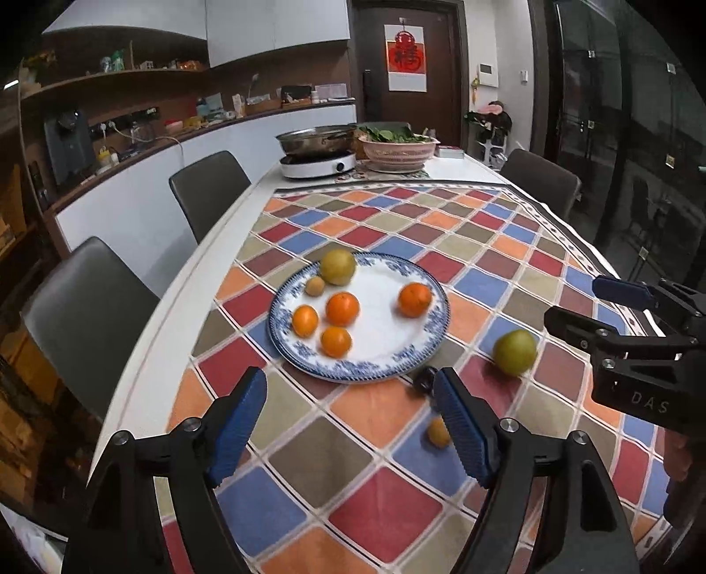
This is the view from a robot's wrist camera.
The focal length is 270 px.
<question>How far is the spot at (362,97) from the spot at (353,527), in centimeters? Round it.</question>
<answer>251</answer>
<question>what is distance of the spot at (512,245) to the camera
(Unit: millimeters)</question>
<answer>437</answer>
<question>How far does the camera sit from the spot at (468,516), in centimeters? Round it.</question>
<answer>15</answer>
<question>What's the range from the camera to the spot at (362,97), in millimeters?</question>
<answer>1817</answer>
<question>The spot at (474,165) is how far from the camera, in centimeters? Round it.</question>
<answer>89</answer>
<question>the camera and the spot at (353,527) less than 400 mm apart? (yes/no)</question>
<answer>Yes</answer>
